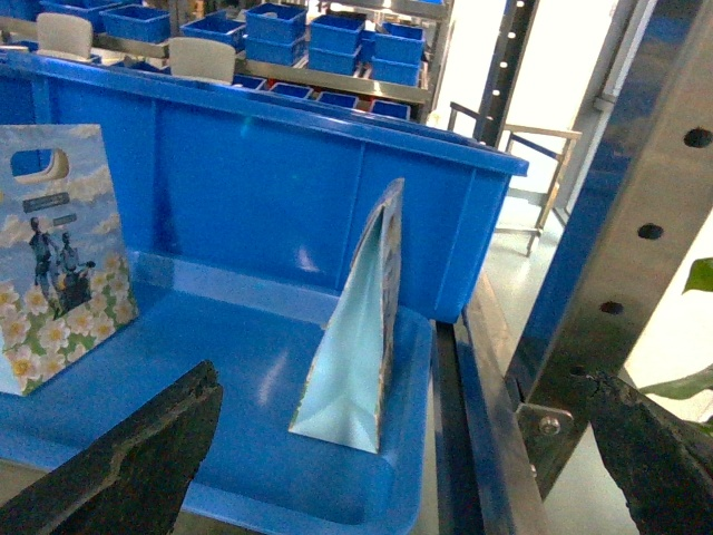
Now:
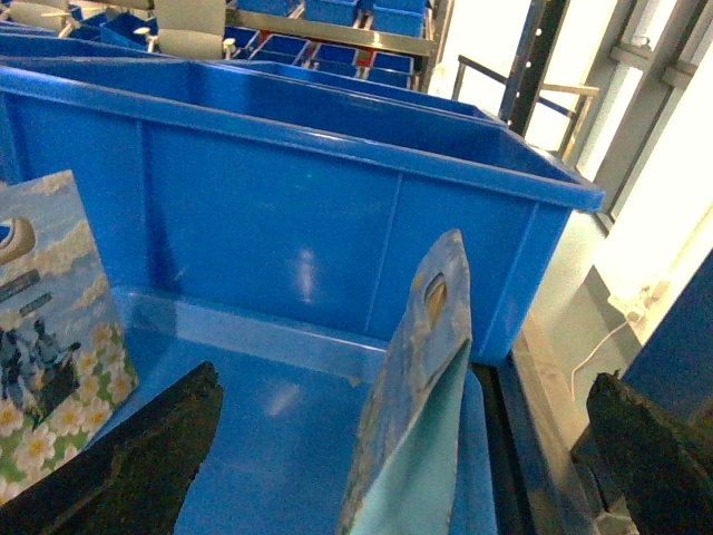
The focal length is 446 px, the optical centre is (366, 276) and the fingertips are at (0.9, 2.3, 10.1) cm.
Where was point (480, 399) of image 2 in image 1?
[430, 335]
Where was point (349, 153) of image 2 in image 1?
[320, 127]
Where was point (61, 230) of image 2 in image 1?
[89, 168]
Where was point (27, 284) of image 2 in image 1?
[60, 202]
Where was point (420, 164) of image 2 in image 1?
[378, 136]
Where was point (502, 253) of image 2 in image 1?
[450, 216]
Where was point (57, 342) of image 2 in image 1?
[77, 256]
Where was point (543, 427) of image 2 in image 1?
[483, 357]
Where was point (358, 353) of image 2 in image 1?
[328, 303]
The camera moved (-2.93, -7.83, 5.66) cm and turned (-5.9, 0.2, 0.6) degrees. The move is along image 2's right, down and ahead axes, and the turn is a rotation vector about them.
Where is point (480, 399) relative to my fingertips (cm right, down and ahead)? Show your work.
Same point in image 1: (430, 335)
Lens distortion: small
Without the rotation = (430, 335) rotated by (5.9, -0.2, -0.6) degrees = (428, 288)
Parallax in y = 288 - 399 = -111 px
Pixels from centre = 288 - 276 = 12 px
Depth = (focal length * move down - pixels from centre * move ahead) / parallax = (446 * (-7.83) - 12 * 5.66) / (-111) = (-3492.18 - 67.92) / (-111) = -3560.1 / (-111) = 32.1 cm
Right of the camera = (x - centre x) * depth / focal length = (480 - 366) * 32.1 / 446 = 8.2 cm
Down from the camera = (y - centre y) * depth / focal length = (399 - 276) * 32.1 / 446 = 8.9 cm
Offset = (right, down, depth) - fingertips = (8.2, 8.9, 32.1) - (0.9, 2.3, 10.1) = (7.3, 6.6, 22.0) cm
Is that point where the fingertips would close? no
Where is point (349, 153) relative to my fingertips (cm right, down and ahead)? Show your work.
Same point in image 1: (320, 127)
Lens distortion: small
Without the rotation = (320, 127) rotated by (5.9, -0.2, -0.6) degrees = (315, 74)
Parallax in y = 74 - 153 = -79 px
Pixels from centre = 74 - 276 = -202 px
Depth = (focal length * move down - pixels from centre * move ahead) / parallax = (446 * (-7.83) - (-202) * 5.66) / (-79) = (-3492.18 - (-1143.32)) / (-79) = -2348.86 / (-79) = 29.7 cm
Right of the camera = (x - centre x) * depth / focal length = (349 - 366) * 29.7 / 446 = -1.1 cm
Down from the camera = (y - centre y) * depth / focal length = (153 - 276) * 29.7 / 446 = -8.2 cm
Offset = (right, down, depth) - fingertips = (-1.1, -8.2, 29.7) - (0.9, 2.3, 10.1) = (-2.0, -10.5, 19.6) cm
Is that point where the fingertips would close? no
